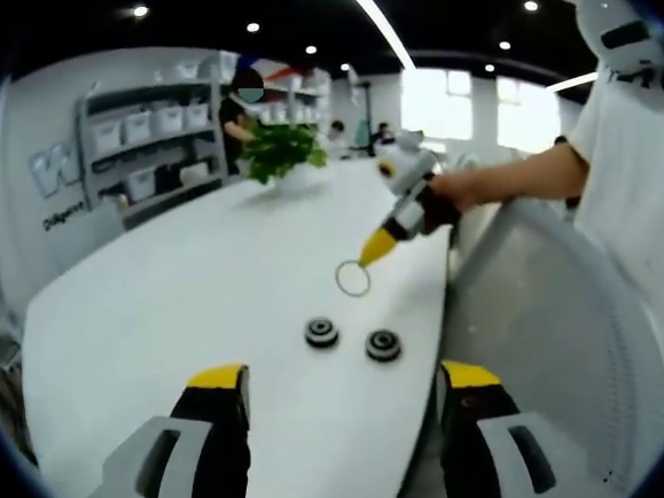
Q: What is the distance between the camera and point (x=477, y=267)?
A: 33.3 centimetres
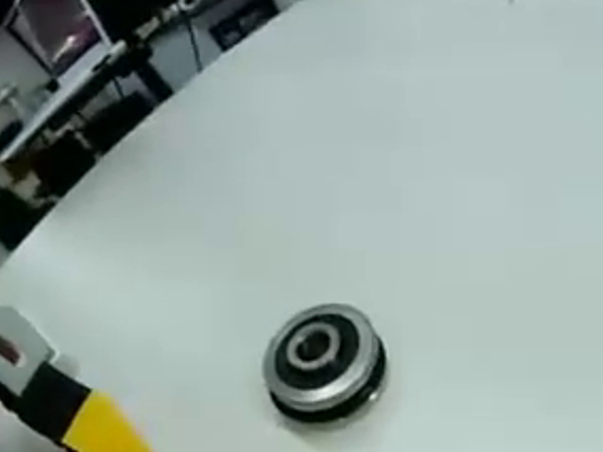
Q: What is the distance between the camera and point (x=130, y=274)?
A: 28.7 centimetres
